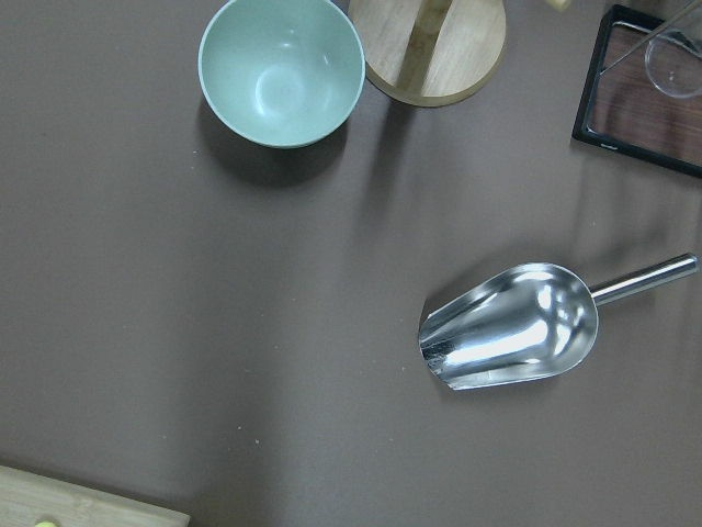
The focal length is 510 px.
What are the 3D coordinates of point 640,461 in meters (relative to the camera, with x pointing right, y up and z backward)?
(0.266, -0.185, -0.468)

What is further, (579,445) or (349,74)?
(579,445)

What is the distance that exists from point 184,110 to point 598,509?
52.4cm

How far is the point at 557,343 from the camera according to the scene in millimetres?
441

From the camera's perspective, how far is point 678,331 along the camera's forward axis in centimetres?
48.0

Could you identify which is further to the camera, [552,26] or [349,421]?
[552,26]

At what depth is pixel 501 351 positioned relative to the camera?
44.6 cm

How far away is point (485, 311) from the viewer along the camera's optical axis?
1.453ft

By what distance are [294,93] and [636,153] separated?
12.92 inches

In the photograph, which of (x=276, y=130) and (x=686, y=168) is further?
(x=686, y=168)

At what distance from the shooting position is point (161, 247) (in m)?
0.45

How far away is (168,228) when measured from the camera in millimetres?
451

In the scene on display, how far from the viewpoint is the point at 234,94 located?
440mm

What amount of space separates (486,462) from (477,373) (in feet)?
0.28

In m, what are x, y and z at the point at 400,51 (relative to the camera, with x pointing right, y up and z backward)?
(0.045, 0.195, -0.468)

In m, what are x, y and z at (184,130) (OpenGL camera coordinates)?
(-0.151, 0.119, -0.458)

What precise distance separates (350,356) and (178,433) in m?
0.16

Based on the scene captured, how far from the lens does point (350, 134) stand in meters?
0.47

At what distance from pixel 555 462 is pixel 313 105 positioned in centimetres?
39.2

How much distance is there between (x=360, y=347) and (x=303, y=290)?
7.3cm

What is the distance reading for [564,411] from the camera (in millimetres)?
466
